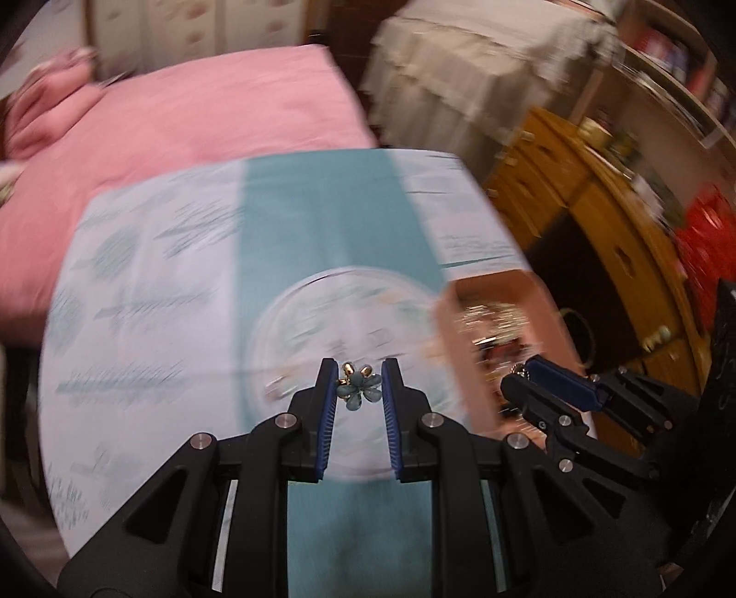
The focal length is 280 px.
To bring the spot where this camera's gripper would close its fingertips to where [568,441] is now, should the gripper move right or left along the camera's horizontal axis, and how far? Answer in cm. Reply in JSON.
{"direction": "right", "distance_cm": 9.2}

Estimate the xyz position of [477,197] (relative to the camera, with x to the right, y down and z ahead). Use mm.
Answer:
(184, -145, 406)

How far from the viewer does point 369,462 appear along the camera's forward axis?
0.20m

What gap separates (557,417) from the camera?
0.346 ft

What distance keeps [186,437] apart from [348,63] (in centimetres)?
335.9

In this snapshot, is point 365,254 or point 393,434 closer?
point 393,434

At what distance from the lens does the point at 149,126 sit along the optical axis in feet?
2.09

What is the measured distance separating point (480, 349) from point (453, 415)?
67 mm

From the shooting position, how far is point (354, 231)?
1.067 ft

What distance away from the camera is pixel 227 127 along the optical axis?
64.0 cm

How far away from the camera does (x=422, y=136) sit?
124.5 centimetres

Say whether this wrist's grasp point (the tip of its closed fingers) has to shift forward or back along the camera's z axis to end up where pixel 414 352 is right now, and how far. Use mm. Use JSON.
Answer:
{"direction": "forward", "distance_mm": 129}

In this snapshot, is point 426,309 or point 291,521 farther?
point 426,309

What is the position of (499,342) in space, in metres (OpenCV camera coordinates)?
(0.133, 0.051, 0.245)

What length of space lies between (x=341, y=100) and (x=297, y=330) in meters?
0.85

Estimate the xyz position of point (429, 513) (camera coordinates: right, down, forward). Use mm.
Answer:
(59, 193, 181)

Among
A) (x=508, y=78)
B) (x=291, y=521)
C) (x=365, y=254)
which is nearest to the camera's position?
(x=291, y=521)

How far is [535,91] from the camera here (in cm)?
72.9

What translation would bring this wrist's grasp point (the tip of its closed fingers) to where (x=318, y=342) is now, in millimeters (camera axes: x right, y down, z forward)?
(-38, 14, 120)

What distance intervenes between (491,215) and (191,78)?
57.91 inches

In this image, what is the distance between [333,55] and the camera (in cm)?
227.5

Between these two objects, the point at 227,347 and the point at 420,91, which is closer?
the point at 227,347

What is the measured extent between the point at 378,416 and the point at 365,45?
3.38 m

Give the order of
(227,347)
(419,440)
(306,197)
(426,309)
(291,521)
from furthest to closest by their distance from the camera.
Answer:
(306,197) → (426,309) → (227,347) → (291,521) → (419,440)

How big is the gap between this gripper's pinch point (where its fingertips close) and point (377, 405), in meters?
0.12

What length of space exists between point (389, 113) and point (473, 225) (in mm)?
1484

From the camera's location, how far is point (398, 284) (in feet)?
0.97
